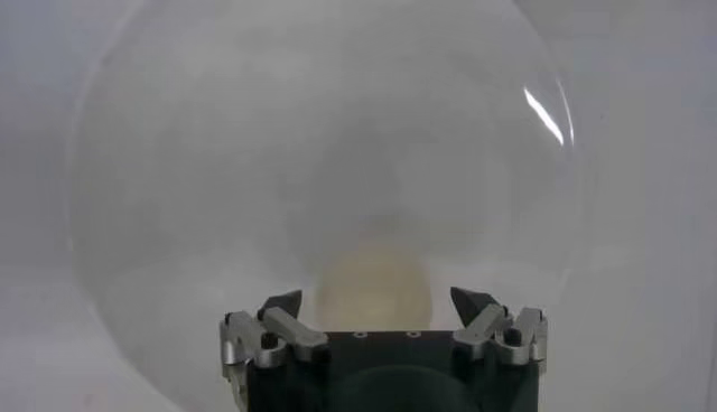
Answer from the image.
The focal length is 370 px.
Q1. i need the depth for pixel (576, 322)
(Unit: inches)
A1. 11.7 inches

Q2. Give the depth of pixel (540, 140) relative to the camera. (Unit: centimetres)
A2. 25.4 centimetres

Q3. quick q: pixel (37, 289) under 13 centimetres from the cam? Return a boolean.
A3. False

